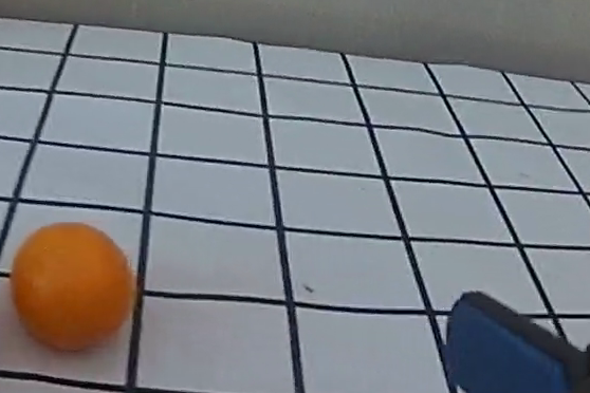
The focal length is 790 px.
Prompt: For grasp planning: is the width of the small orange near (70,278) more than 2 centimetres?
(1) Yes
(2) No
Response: (1)

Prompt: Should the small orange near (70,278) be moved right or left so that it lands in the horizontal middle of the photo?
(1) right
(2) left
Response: (1)

